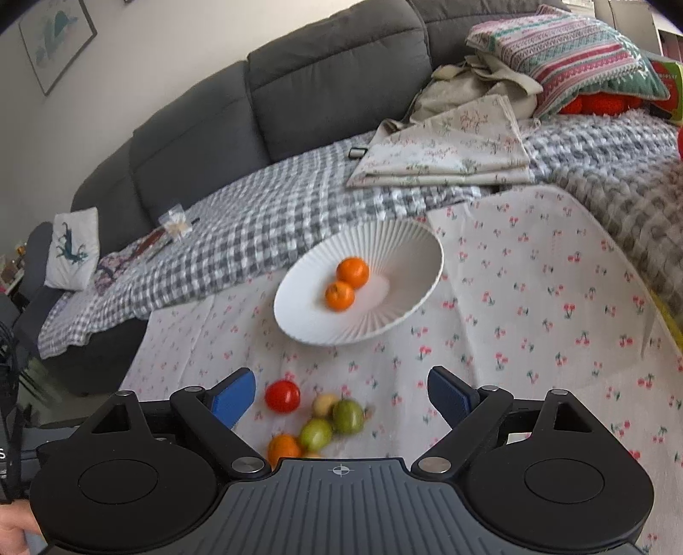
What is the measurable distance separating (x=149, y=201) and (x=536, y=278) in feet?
4.284

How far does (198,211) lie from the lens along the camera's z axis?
0.912m

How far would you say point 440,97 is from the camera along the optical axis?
1.953ft

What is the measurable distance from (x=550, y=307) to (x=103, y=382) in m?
1.259

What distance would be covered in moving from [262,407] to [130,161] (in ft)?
4.193

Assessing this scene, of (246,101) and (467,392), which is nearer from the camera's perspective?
(467,392)

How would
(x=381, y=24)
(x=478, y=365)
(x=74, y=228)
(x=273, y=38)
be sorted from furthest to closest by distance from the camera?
(x=74, y=228), (x=273, y=38), (x=381, y=24), (x=478, y=365)

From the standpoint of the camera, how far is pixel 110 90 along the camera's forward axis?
98.7 centimetres

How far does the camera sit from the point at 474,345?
0.944 feet

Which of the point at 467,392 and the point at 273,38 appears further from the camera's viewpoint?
the point at 273,38

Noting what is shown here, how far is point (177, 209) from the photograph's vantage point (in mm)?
730

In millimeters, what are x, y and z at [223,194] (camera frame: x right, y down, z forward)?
(-365, -311, 906)

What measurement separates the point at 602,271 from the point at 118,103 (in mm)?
1779

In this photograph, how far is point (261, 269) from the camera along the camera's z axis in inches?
21.16

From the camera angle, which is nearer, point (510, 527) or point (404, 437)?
point (510, 527)

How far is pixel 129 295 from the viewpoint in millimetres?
664

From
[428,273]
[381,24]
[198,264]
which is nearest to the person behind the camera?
[428,273]

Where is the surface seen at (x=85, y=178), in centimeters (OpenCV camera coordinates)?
(-139.2, -63.4, 122.5)

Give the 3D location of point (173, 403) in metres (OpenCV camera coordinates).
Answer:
(-0.049, 0.031, 0.079)

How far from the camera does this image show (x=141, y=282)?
2.129 ft

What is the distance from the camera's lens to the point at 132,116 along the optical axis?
1.067m

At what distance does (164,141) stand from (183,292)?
0.787 m

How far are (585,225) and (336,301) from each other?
319 mm
